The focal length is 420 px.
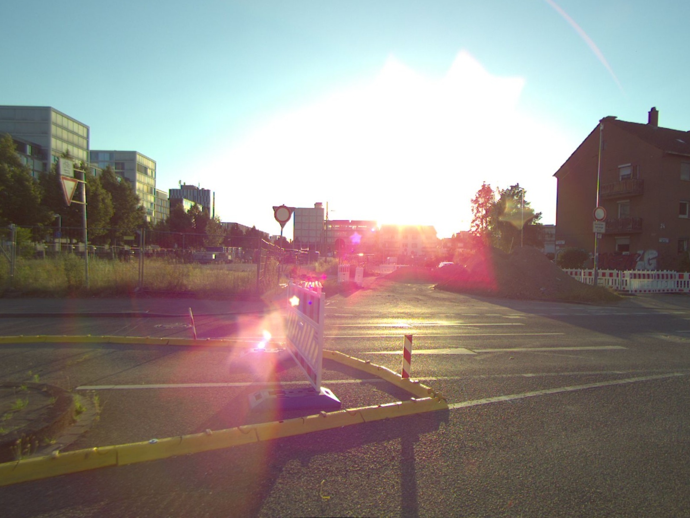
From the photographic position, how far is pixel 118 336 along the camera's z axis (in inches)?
270

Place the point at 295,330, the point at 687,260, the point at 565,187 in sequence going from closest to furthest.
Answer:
the point at 295,330, the point at 687,260, the point at 565,187

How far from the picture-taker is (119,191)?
62.0 meters

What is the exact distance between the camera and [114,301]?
11083 millimetres

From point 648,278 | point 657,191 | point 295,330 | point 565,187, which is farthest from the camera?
point 565,187

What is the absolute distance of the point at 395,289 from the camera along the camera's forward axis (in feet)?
67.7

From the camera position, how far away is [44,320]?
871 centimetres

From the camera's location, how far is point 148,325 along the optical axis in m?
8.40

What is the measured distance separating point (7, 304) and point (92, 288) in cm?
252

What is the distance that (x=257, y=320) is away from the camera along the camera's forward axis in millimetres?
9223

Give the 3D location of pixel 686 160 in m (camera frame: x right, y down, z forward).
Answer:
(26.22, -7.27, 33.23)

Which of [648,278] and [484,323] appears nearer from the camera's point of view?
[484,323]

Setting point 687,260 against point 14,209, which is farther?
point 14,209

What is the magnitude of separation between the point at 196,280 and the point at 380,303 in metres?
6.24

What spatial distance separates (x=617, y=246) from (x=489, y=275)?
23.8 meters

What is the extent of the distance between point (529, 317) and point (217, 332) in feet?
25.8

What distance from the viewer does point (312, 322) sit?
428cm

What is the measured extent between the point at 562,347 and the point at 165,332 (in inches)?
273

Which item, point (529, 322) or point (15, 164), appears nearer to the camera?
point (529, 322)

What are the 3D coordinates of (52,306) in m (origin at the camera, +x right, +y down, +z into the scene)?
(-6.96, 1.09, 9.95)

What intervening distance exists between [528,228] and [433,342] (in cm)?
5732

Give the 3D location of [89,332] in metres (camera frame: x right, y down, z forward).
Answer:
(-4.46, 1.23, 7.30)

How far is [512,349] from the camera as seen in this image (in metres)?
7.04
